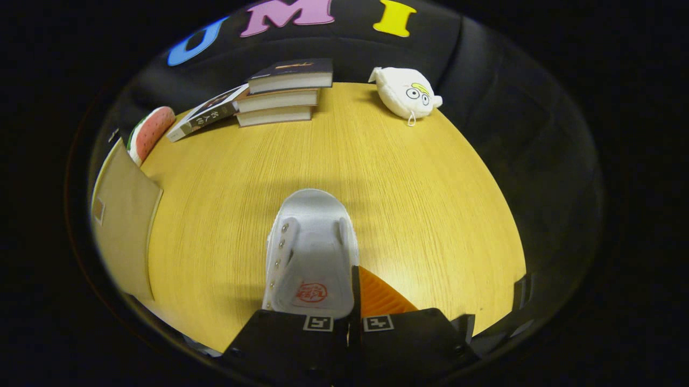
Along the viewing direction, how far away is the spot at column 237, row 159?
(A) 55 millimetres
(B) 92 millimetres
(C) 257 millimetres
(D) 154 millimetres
C
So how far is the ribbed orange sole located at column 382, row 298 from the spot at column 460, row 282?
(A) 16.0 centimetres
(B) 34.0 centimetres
A
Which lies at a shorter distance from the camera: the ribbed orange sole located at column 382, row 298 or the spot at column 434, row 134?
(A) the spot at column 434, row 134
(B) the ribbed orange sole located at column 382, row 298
B
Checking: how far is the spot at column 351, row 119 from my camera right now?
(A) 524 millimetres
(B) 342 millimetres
B
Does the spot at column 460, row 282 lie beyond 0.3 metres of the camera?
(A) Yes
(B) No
B
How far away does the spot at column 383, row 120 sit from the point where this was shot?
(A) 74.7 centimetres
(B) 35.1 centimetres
B
